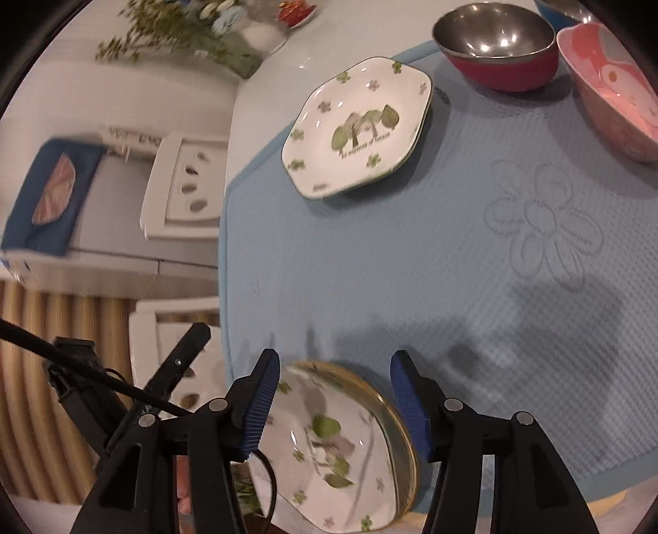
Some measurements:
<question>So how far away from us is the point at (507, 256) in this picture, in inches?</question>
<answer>5.6 inches</answer>
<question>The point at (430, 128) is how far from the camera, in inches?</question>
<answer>7.1 inches</answer>
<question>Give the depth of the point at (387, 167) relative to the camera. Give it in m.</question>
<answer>0.179 metres</answer>
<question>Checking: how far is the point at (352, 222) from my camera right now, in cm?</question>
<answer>23.4 centimetres</answer>
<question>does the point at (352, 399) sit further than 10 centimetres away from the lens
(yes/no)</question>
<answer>yes</answer>
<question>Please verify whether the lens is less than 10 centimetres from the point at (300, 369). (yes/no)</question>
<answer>no</answer>
